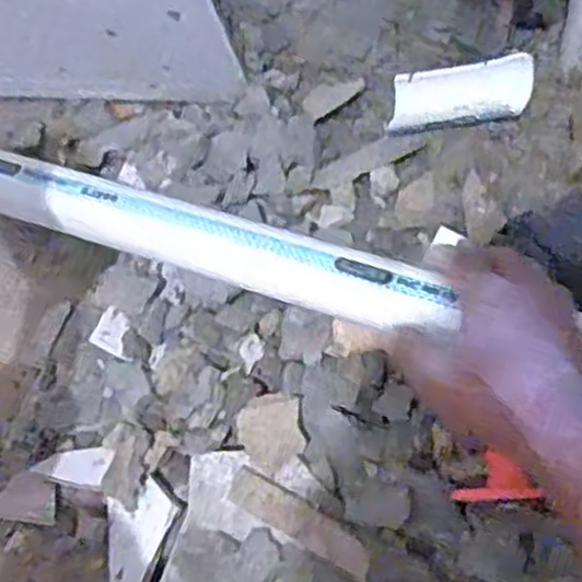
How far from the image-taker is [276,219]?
2.195 feet

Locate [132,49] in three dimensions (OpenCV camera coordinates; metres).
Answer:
(-0.123, -0.190, 0.678)

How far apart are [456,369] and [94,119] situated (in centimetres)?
48.7

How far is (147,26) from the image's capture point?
64.4 cm

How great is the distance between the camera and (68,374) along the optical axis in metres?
0.687

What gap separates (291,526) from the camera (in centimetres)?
57.4

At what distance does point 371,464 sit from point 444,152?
0.878 feet

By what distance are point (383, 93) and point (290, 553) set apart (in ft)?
1.281

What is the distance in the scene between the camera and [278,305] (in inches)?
23.80

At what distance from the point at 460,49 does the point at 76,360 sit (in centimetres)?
40.0

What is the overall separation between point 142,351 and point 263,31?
0.272 m

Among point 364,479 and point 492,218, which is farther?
point 492,218

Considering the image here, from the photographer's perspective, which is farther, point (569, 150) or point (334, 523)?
point (569, 150)

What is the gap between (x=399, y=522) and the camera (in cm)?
55.0

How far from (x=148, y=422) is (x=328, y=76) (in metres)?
0.327

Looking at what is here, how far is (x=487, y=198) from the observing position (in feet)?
2.089

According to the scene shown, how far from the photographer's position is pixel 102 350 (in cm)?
67.7

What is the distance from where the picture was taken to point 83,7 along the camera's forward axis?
2.080ft

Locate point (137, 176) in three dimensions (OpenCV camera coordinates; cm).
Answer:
(-12.9, -9.7, 72.7)

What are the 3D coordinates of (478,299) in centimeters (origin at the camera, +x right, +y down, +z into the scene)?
(9.8, 0.5, 41.2)
